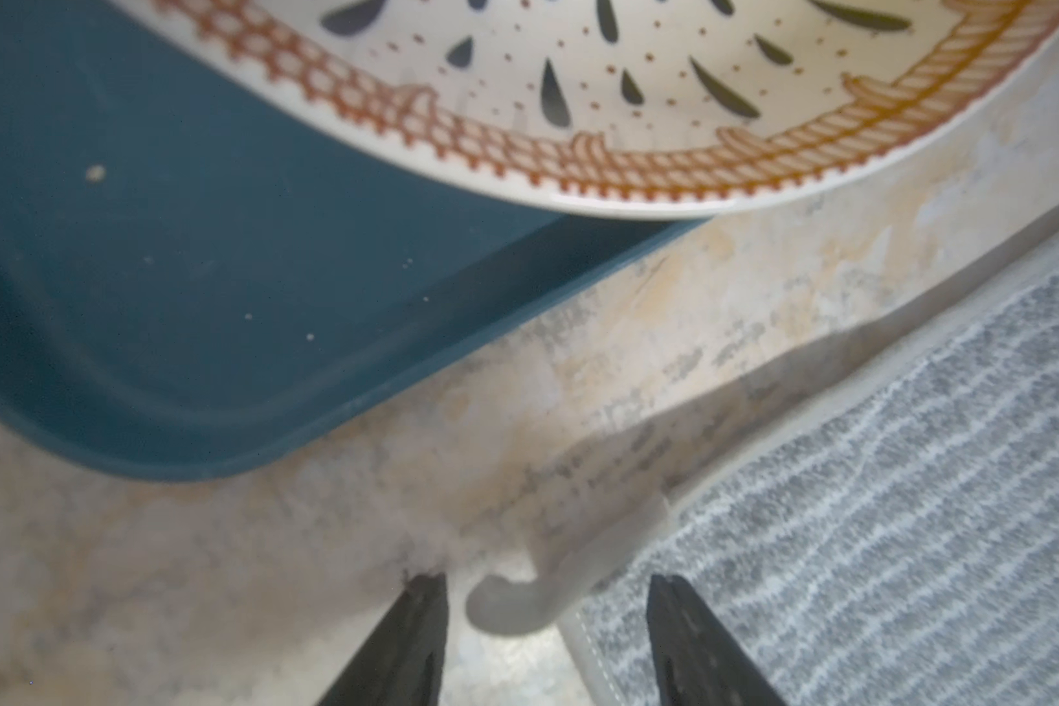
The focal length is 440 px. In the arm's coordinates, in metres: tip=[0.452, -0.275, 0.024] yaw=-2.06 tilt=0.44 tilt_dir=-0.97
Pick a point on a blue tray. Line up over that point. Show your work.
Blue tray: at (173, 315)
Going straight down, the gripper lands at: (521, 553)
Error right in the picture ~ -0.067 m
Error up in the picture ~ 0.054 m
Picture right, in the arm's axes = (cos(yaw), sin(yaw)) = (cos(-2.06), sin(-2.06)) = (-0.470, -0.883)
Picture up, in the arm's axes = (-sin(yaw), cos(yaw)) = (0.883, -0.470)
Move = error right * picture right + error up * picture up = -0.067 * (-0.470, -0.883) + 0.054 * (0.883, -0.470) = (0.079, 0.034) m
Goal = tip + move = (0.452, -0.275) + (0.079, 0.034) = (0.531, -0.241) m
Distance to move = sqrt(0.079**2 + 0.034**2) = 0.086 m
Lined up to begin with (within 0.02 m)? 0.086 >= 0.02, so no
